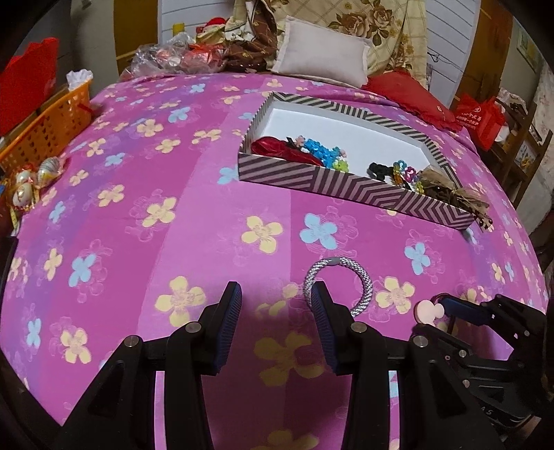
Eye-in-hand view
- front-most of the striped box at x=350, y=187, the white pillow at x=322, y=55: The striped box
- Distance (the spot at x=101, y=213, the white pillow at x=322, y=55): 922 mm
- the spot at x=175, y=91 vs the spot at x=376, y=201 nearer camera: The spot at x=376, y=201
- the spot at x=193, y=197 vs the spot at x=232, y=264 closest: The spot at x=232, y=264
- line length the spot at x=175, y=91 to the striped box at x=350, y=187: 511 mm
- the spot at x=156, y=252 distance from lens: 166 mm
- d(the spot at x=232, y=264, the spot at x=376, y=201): 167 mm
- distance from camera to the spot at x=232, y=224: 192 mm
